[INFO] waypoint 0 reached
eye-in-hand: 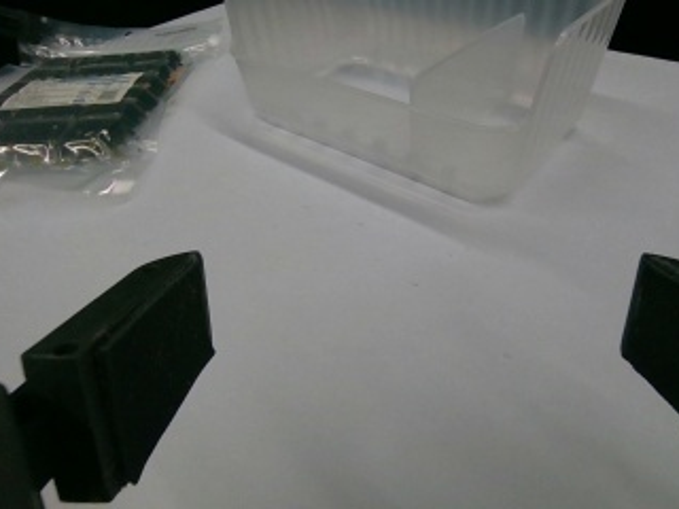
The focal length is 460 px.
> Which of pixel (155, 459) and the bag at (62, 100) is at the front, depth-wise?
pixel (155, 459)
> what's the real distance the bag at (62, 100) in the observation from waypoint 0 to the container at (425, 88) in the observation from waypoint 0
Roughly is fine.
291 mm
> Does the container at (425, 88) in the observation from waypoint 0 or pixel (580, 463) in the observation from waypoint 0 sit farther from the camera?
the container at (425, 88) in the observation from waypoint 0
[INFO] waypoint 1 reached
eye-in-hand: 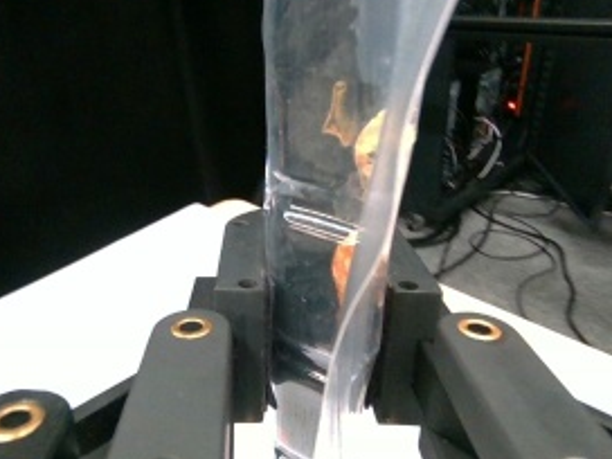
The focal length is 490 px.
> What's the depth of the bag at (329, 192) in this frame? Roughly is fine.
77 mm
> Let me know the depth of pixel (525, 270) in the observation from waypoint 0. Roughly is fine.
216 mm
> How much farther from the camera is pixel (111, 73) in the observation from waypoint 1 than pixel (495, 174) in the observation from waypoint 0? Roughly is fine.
865 mm
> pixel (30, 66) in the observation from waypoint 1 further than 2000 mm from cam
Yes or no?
no
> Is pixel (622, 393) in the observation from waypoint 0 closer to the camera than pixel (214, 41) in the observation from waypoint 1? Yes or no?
yes
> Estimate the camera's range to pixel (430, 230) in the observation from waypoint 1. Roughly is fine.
1712 mm
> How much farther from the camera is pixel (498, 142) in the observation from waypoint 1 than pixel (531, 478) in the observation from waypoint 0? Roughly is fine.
1635 mm
